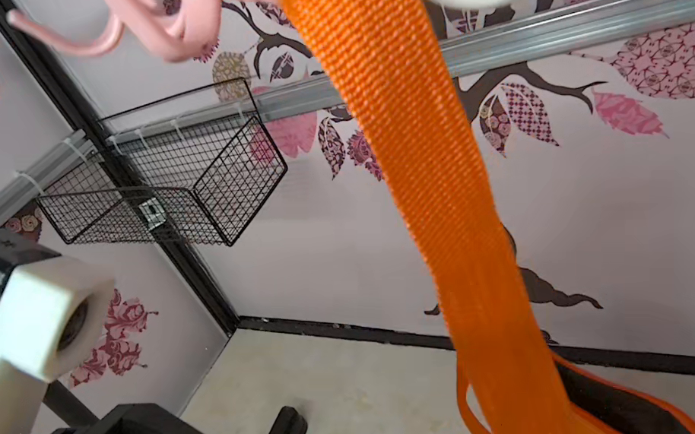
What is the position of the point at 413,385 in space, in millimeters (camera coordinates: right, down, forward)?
(96, 234, 757)

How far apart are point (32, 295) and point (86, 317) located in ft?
0.071

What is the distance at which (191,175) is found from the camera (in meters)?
0.818

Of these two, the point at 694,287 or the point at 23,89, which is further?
the point at 23,89

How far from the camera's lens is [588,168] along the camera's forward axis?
1.878ft

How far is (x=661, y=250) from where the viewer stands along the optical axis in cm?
59.4

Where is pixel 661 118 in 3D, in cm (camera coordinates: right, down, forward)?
(31.0, -9.0, 51.1)

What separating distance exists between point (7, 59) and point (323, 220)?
529mm

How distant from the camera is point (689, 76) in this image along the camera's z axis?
0.480 metres

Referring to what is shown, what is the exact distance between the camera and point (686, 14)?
41.7cm

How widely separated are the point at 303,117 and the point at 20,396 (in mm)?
546

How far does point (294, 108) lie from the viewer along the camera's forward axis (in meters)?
0.643

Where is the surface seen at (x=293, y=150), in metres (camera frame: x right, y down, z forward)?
(-0.078, -0.088, 0.726)

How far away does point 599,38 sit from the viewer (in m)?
0.449

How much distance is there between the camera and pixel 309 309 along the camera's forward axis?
3.083 feet

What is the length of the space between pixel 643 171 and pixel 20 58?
0.871m

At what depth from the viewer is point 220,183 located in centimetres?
79.6

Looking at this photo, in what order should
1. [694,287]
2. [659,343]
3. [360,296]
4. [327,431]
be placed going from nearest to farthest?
[694,287] < [659,343] < [327,431] < [360,296]

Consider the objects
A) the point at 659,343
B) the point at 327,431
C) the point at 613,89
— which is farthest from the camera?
the point at 327,431

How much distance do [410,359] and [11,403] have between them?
67.7 cm

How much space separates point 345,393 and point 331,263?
0.194m

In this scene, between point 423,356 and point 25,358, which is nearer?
point 25,358

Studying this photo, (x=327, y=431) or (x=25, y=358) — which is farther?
(x=327, y=431)
